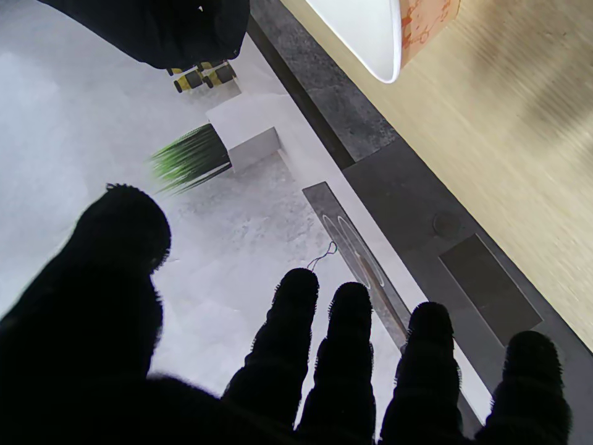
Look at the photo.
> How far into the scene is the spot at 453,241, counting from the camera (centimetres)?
41.6
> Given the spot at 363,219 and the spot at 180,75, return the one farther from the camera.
spot at 180,75
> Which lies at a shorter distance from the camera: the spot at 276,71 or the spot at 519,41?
spot at 519,41
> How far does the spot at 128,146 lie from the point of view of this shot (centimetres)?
53.2
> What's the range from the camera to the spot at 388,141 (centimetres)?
47.3
